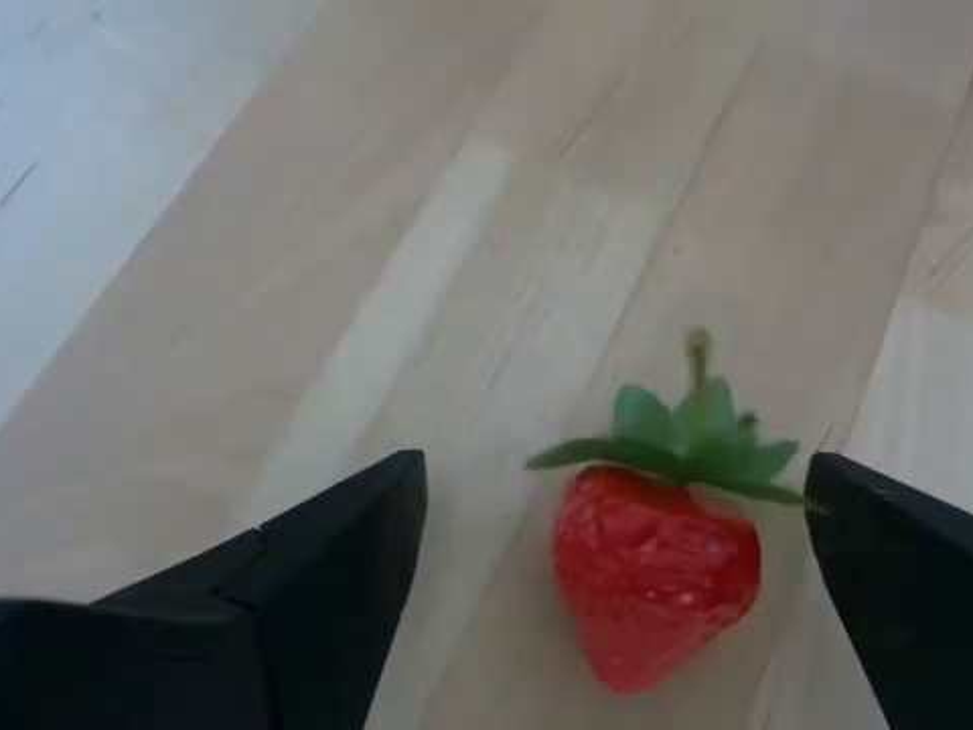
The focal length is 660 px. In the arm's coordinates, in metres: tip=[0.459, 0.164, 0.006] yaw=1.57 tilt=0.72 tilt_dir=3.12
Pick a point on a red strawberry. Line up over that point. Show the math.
Red strawberry: pixel (655, 568)
Going straight down, the gripper lands at: (609, 485)
Offset right in the picture ≈ 0.005 m
Offset up in the picture ≈ -0.014 m
Picture right, in the arm's axes = (cos(yaw), sin(yaw)) = (cos(1.57), sin(1.57)) = (0.001, 1.000)
Picture up, in the arm's axes = (-sin(yaw), cos(yaw)) = (-1.000, 0.001)
Move = offset right · picture right + offset up · picture up = 0.005 · (0.001, 1.000) + (-0.014) · (-1.000, 0.001) = (0.014, 0.005) m
Target = tip + move = (0.459, 0.164) + (0.014, 0.005) = (0.473, 0.169) m
Length of the move = √(0.014² + 0.005²) = 0.015 m
Lined up before the move (within 0.02 m)? 0.015 < 0.02, so yes
